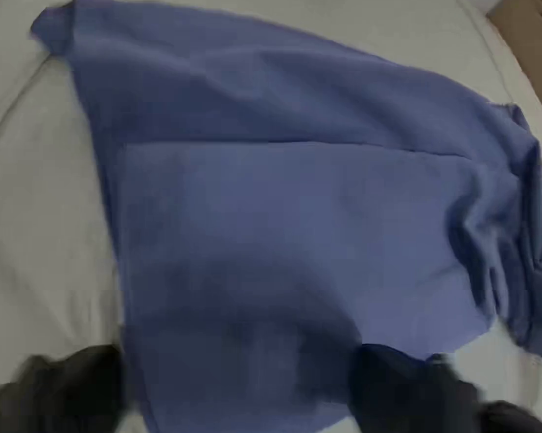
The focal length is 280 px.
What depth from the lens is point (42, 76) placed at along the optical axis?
107 millimetres

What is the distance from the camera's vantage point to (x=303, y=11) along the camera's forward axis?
0.181m

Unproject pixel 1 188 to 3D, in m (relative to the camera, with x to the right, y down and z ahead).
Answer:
(-0.125, -0.015, 0.088)

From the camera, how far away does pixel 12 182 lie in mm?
91

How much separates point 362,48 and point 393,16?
12.6 centimetres

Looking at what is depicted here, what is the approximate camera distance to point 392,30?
0.223 metres

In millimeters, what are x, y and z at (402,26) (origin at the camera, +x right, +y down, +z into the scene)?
(149, -206, 238)

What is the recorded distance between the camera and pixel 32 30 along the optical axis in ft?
0.351

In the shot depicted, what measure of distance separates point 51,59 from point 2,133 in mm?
62

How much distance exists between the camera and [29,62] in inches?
4.12

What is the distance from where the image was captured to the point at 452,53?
27.0 centimetres

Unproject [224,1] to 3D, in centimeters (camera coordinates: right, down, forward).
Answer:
(-2.8, -15.3, 15.8)

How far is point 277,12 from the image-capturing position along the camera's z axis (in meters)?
0.170

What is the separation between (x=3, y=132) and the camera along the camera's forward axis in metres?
0.093

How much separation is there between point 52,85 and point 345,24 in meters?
0.218
